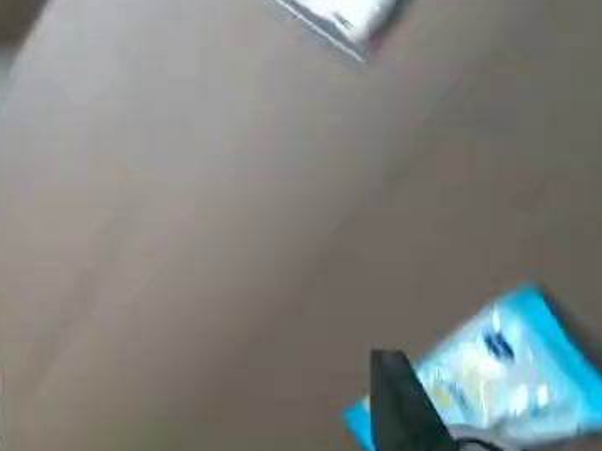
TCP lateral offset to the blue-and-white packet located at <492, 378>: right by 20 cm
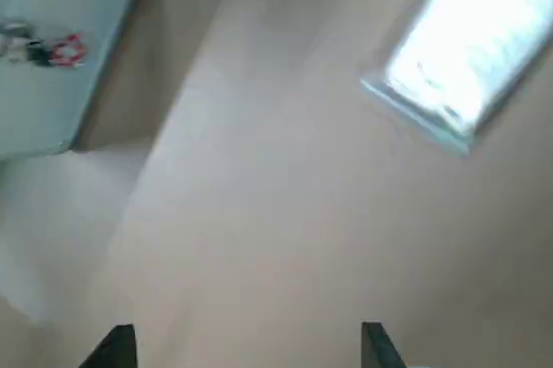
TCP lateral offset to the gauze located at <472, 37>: right by 15 cm
